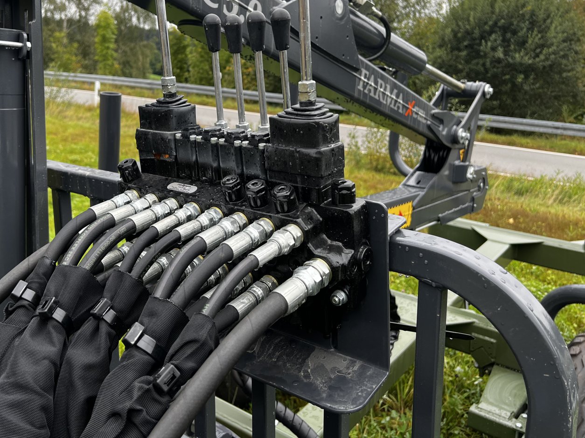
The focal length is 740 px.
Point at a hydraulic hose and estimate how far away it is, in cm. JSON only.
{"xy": [222, 258], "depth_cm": 98.5}
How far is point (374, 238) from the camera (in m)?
1.06
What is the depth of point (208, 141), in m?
1.15
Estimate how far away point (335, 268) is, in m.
1.03
